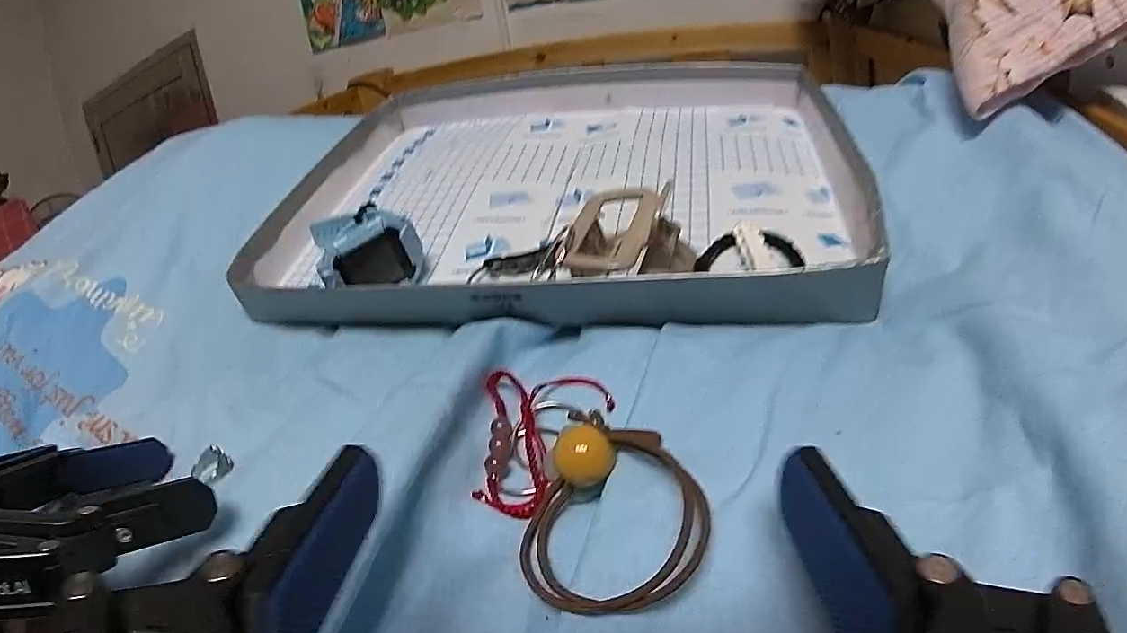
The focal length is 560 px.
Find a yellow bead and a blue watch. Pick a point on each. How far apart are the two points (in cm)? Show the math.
Yellow bead: at (582, 455), depth ≈ 15.4 cm
Blue watch: at (373, 244), depth ≈ 26.3 cm
Offset in the image plane ≈ 12.6 cm
Depth offset = 26.3 - 15.4 = 10.9 cm
Distance = √(offset in the image plane² + depth offset²) = √(12.6² + 10.9²) = 16.7 cm
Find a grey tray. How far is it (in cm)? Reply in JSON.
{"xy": [828, 293], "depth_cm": 19.9}
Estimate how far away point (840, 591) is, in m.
0.078
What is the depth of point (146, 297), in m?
0.313
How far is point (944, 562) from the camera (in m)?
0.066
